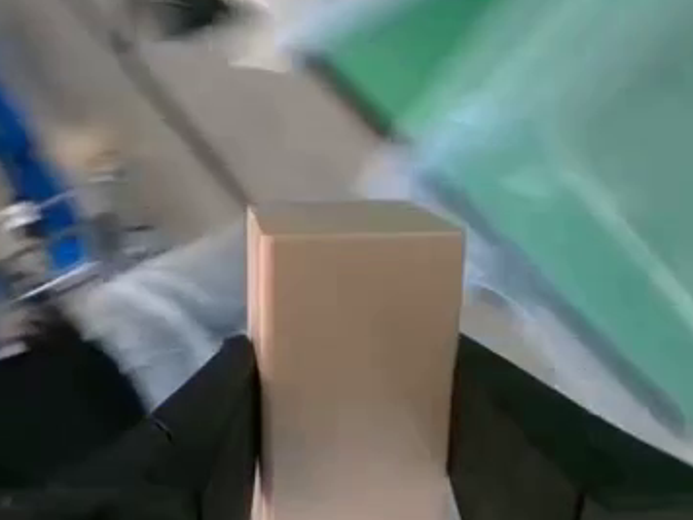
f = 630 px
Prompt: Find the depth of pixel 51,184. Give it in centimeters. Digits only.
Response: 293.7

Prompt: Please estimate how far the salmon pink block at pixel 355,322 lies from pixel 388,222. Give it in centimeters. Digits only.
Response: 1.6

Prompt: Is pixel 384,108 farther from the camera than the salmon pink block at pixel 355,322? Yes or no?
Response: Yes

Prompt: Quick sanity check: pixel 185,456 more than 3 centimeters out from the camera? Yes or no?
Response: Yes

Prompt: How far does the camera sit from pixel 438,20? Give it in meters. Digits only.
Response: 0.245

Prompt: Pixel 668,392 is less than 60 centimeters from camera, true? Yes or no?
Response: Yes

